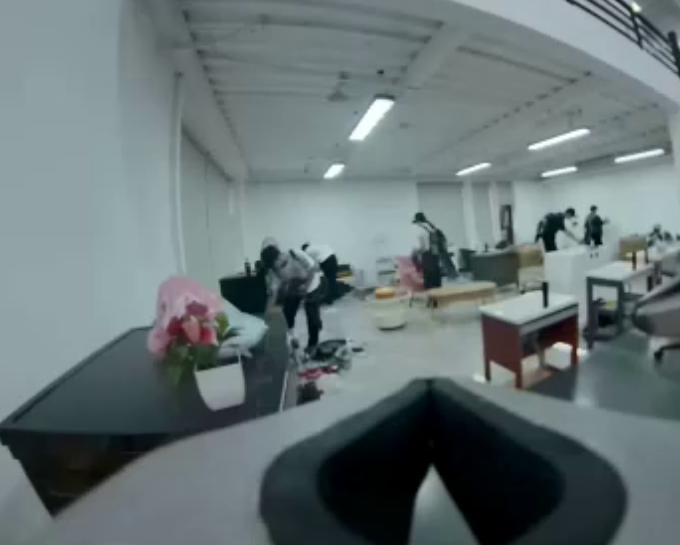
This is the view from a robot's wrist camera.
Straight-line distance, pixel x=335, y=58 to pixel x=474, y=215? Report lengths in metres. 3.78 meters
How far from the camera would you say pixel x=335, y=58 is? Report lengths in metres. 2.23 meters
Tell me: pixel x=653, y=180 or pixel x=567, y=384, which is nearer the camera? pixel x=567, y=384
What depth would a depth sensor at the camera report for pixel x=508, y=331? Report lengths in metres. 1.61 meters
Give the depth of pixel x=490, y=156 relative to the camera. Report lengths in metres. 4.53 meters
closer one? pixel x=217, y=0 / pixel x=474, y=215 pixel x=217, y=0
